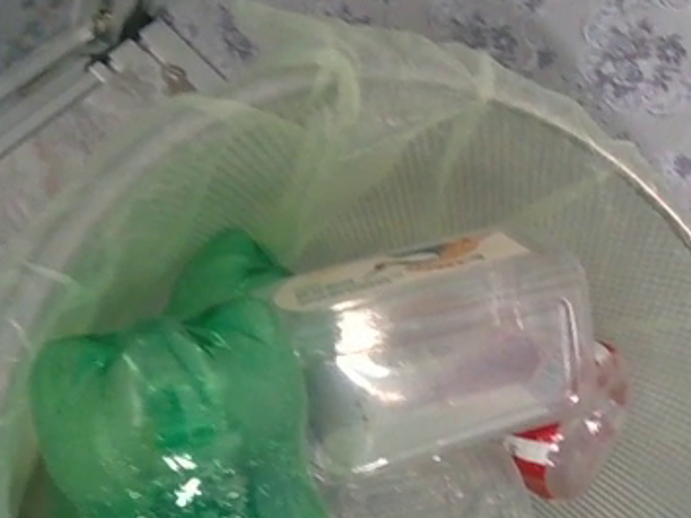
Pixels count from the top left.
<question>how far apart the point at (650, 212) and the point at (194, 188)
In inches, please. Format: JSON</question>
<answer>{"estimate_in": 6.1}</answer>
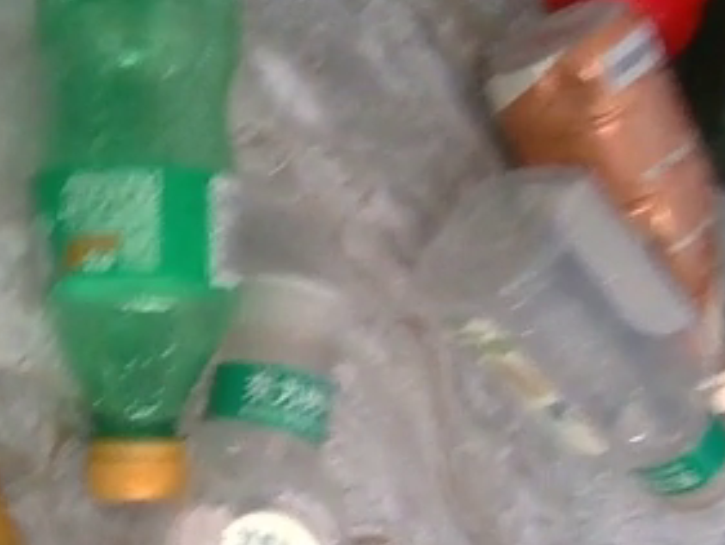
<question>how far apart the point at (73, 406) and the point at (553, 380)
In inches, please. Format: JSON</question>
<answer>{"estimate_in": 6.3}</answer>
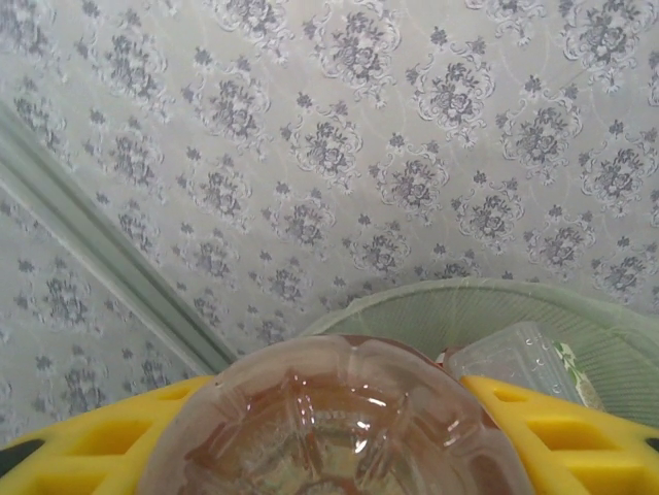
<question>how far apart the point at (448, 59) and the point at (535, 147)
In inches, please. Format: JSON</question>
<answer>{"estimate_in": 4.5}</answer>
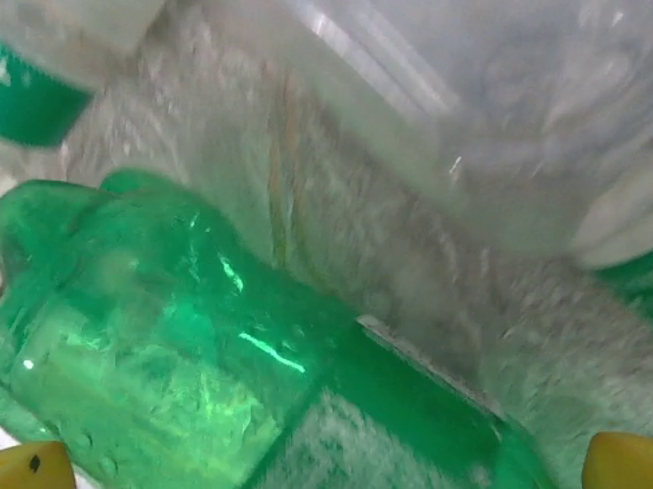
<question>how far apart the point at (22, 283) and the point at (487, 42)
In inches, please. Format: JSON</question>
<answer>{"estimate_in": 3.3}</answer>
